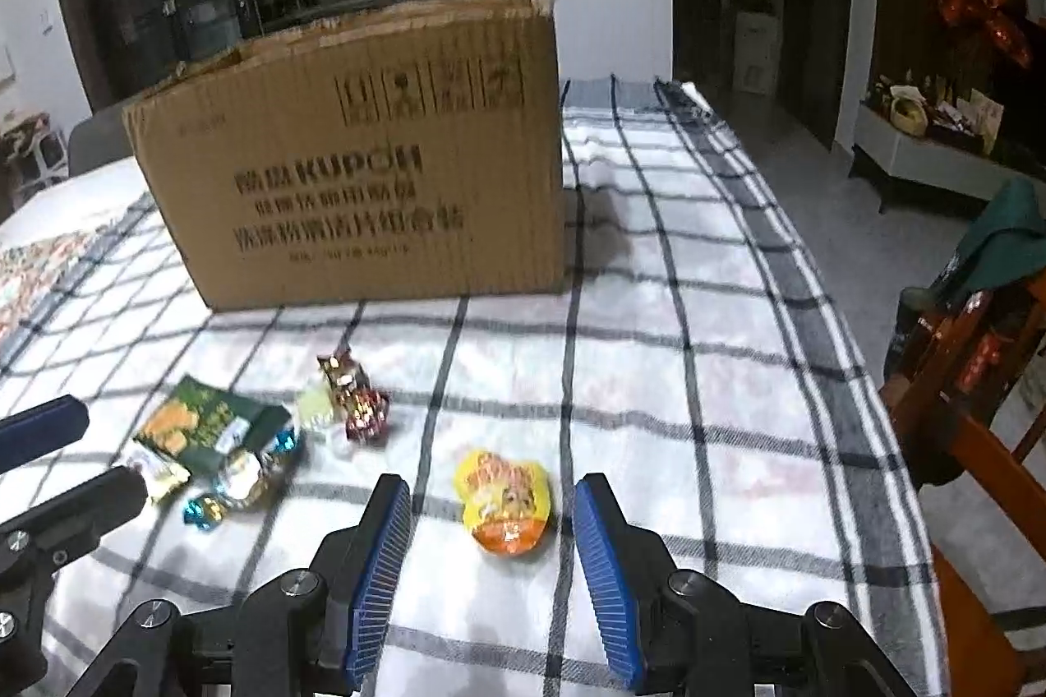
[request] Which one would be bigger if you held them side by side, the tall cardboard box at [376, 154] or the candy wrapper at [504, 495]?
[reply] The tall cardboard box
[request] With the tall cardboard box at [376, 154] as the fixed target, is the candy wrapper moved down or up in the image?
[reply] Up
